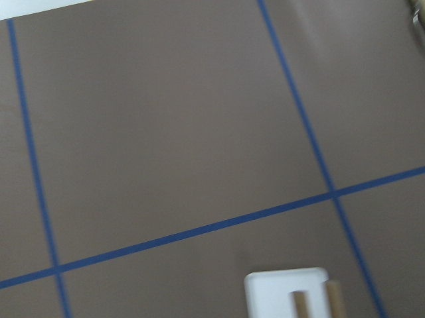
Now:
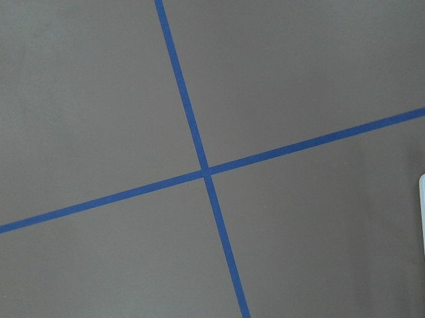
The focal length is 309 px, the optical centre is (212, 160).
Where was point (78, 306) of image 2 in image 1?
out of view
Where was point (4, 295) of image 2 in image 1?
out of view
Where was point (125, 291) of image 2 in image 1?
out of view
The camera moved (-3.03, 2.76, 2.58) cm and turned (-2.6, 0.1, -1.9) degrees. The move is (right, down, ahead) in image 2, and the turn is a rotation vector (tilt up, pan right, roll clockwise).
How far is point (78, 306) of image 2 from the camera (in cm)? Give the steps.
Match in image 1: out of view, so can't triangulate
Depth by eye ≈ 39.8 cm
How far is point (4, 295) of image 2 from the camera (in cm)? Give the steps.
Match in image 1: out of view, so can't triangulate
Depth by eye ≈ 40.5 cm
